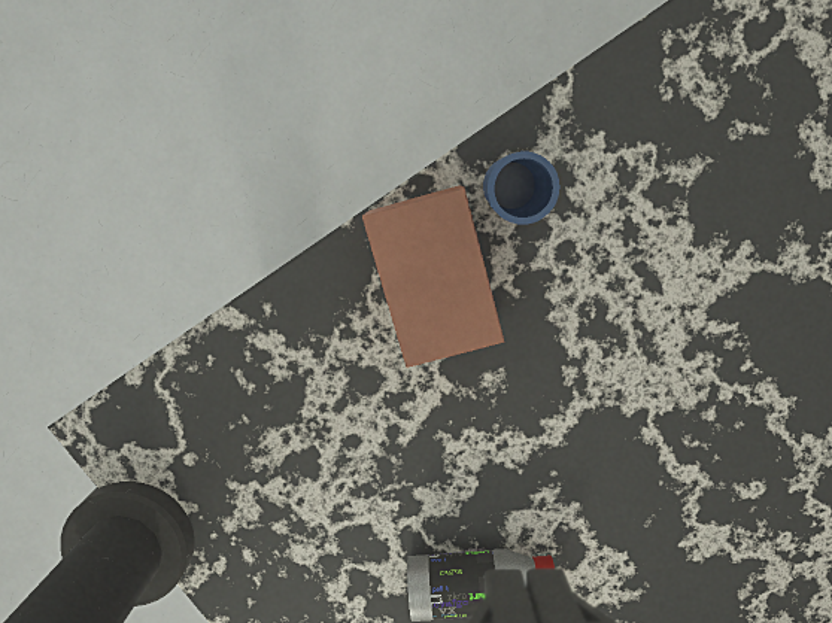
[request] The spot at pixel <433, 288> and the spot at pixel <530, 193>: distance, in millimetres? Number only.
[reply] 97
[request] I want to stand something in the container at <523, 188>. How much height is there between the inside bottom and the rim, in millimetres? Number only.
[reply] 56
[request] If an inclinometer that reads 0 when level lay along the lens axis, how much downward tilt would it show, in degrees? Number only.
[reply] 78
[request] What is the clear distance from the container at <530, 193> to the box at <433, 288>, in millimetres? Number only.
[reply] 12
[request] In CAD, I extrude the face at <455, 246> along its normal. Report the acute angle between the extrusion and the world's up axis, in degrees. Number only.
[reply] 0
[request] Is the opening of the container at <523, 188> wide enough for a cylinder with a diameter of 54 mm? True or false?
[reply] false
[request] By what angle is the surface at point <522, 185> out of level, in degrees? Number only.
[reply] 0
